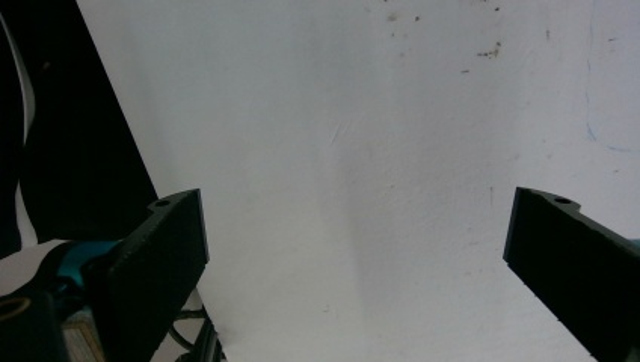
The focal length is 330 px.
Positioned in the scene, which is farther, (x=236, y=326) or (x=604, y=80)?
(x=236, y=326)

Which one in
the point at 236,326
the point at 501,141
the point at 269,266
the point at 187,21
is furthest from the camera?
the point at 236,326

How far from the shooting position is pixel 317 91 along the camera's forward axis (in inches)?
8.33

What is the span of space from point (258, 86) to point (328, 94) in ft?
0.15

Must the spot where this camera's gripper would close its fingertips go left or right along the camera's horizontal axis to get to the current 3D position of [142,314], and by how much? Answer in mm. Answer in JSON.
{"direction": "left", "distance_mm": 45}

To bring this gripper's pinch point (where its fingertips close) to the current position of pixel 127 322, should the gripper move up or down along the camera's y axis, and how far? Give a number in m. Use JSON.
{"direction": "down", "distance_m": 0.020}

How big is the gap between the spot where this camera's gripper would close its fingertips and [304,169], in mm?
120

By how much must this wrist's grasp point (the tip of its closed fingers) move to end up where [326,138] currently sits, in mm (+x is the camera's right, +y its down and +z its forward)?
(-4, -35, 109)

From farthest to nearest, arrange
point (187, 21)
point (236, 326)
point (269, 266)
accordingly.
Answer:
1. point (236, 326)
2. point (269, 266)
3. point (187, 21)

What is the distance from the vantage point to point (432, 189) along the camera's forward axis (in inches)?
9.17

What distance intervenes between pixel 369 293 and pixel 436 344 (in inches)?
3.19

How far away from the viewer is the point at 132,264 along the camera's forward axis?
6.4cm

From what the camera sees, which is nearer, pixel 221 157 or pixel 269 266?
pixel 221 157

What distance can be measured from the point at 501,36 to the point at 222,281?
0.26 m

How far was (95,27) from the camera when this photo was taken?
0.664ft

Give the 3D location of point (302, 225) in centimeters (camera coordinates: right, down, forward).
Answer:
(-1.3, 3.3, 24.5)

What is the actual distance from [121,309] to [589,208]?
0.29m

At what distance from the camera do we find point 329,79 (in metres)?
0.21

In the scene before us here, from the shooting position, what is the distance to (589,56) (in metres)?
0.20

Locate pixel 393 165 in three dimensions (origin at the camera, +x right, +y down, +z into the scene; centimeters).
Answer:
(5.1, -1.1, 22.7)

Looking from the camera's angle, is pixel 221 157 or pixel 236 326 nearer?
pixel 221 157

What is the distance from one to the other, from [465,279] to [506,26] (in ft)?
0.60

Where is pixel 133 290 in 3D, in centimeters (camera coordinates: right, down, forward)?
(-3.7, 2.2, 6.4)

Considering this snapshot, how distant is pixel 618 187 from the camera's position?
230 millimetres

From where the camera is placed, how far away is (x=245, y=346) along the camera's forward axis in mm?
287

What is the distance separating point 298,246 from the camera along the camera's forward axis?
25.1 cm
